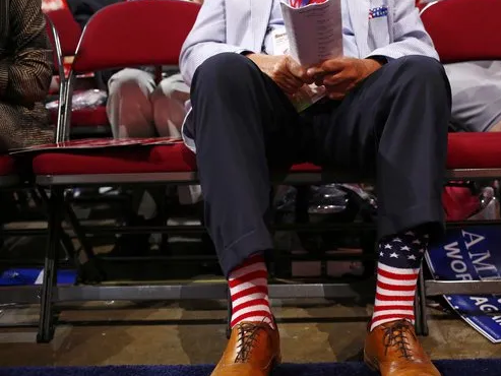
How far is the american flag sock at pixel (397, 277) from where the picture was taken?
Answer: 5.1 ft
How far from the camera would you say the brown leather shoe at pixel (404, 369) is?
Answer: 4.9 ft
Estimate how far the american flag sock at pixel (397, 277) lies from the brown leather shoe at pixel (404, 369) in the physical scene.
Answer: 0.6 ft
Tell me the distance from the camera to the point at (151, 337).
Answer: 6.2 ft
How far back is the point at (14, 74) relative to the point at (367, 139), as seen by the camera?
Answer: 1.2 ft
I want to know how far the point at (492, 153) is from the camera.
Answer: 5.7 ft
